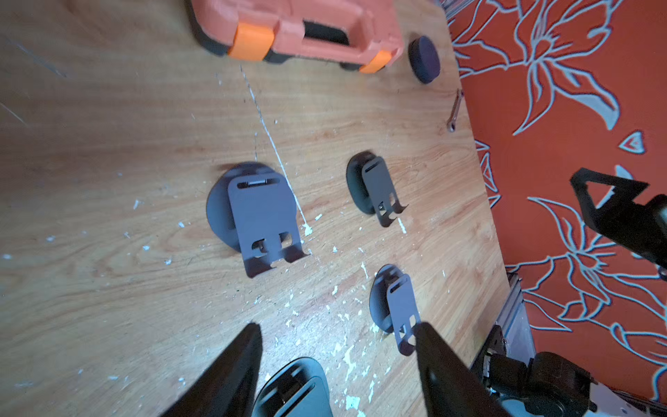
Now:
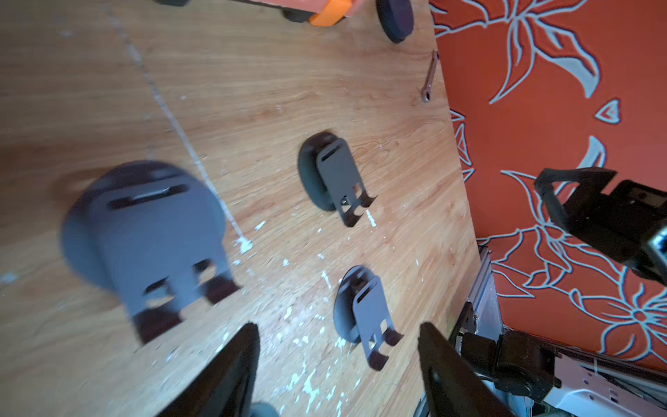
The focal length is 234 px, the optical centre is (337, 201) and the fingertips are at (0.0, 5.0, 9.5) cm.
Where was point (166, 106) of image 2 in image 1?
[266, 127]
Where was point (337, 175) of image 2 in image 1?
[376, 185]
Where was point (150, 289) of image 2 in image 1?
[255, 246]
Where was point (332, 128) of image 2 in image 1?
[372, 148]
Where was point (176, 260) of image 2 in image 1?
[269, 227]
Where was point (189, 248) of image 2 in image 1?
[276, 221]
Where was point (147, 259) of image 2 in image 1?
[254, 223]
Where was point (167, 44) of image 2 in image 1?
[269, 87]
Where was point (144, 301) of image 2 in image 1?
[251, 252]
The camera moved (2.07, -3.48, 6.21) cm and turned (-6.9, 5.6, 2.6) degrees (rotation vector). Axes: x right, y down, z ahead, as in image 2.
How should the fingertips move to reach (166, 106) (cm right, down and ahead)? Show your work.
Match in image 1: (266, 127)
Lens distortion: small
With the camera's turn undone = (266, 127) rotated by (6.9, -5.6, -2.6) degrees = (232, 95)
Shift in x = 232 - 166 = 66 px
Pixels from centre = 232 - 337 = -105 px
Depth = (focal length × move right - pixels from centre × move ahead) / shift = (234 × 2.07 - (-105) × 6.21) / 66 = (484.38 - (-652.05)) / 66 = 1136.43 / 66 = 17.2 cm
Right of the camera ≈ -12.5 cm
Down from the camera ≈ -6.6 cm
Offset = (right, down, depth) - fingertips = (-12.5, -6.6, 17.2) - (0.0, 5.0, 9.5) = (-12.5, -11.6, 7.7) cm
Would closing now pinch that exact spot? no
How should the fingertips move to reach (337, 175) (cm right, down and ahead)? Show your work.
Match in image 1: (376, 185)
Lens distortion: small
With the camera's turn undone = (376, 185) rotated by (6.9, -5.6, -2.6) degrees = (352, 155)
Shift in y = 155 - 175 = -20 px
Pixels from centre = 155 - 201 = -46 px
Depth = (focal length × move down - pixels from centre × move ahead) / shift = (234 × (-3.48) - (-46) × 6.21) / (-20) = (-814.32 - (-285.66)) / (-20) = -528.66 / (-20) = 26.4 cm
Right of the camera = (x - centre x) × depth / focal length = (337 - 337) × 26.4 / 234 = 0.0 cm
Down from the camera = (y - centre y) × depth / focal length = (175 - 201) × 26.4 / 234 = -2.9 cm
Offset = (right, down, depth) - fingertips = (0.0, -2.9, 26.4) - (0.0, 5.0, 9.5) = (0.0, -7.9, 16.9) cm
Would closing now pinch that exact spot? no
